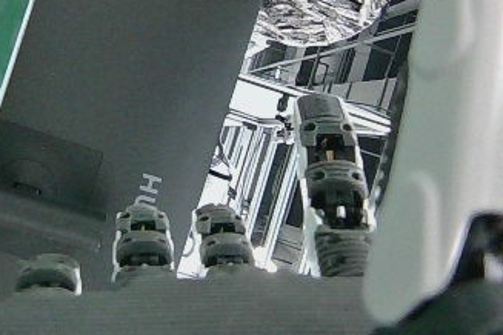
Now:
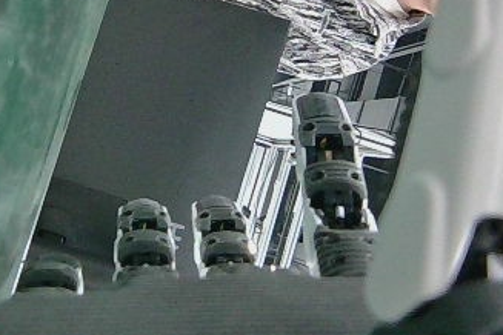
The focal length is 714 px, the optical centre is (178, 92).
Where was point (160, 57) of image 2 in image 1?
[136, 8]
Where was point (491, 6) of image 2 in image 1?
moved
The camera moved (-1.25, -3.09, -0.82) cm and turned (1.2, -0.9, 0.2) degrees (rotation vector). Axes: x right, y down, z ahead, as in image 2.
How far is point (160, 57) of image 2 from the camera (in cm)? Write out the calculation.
Match in image 1: (136, 8)
Lens distortion: small
With the camera's turn undone = (136, 8) rotated by (-1.2, 0.9, -0.2) degrees = (147, 23)
Parallax in y = 23 - 57 = -34 px
Pixels from centre = 23 - 92 = -69 px
Depth = (focal length · move down - pixels from centre · move ahead) / parallax = (714 · (-3.09) - (-69) · (-0.82)) / (-34) = (-2206.26 - 56.58) / (-34) = -2262.84 / (-34) = 66.6 cm
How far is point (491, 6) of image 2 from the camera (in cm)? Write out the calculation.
Match in image 1: it moved, so can't triangulate
Depth ≈ 7.3 cm
